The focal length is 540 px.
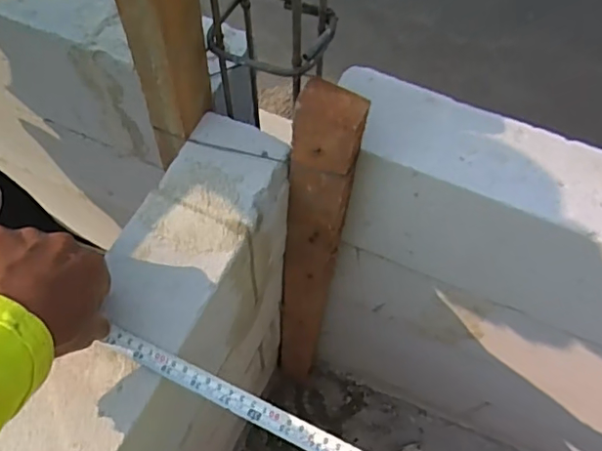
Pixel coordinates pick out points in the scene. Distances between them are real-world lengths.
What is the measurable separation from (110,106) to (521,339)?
0.596 metres

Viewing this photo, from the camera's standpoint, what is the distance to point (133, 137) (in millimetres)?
693

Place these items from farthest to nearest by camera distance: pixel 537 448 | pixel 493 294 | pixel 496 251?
pixel 537 448 → pixel 493 294 → pixel 496 251

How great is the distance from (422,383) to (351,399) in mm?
188

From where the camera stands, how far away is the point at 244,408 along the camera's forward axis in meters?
0.411

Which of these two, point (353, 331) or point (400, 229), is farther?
point (353, 331)

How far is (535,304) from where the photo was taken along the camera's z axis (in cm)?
62.2

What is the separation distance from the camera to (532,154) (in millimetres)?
524

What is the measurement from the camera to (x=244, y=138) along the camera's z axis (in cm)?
52.5

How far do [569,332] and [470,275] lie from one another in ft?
0.447

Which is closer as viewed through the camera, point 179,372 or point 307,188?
point 179,372

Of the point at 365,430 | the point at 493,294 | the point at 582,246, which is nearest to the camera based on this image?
the point at 582,246

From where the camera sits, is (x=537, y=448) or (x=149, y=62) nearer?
(x=149, y=62)

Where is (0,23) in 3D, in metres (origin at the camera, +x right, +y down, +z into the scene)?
(-0.324, -0.218, 0.586)

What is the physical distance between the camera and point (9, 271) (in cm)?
32.9

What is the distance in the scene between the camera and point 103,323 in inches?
15.80

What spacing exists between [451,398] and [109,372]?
86.2cm

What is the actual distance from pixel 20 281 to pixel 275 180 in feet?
0.824

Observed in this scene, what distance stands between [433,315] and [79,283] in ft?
1.787

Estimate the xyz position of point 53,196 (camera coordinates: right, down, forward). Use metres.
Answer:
(-0.467, -0.054, 1.026)

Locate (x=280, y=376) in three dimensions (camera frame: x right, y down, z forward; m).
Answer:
(-0.046, 0.349, 1.259)

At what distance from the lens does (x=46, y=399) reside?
408 mm

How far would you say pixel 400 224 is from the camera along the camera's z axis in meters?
0.597
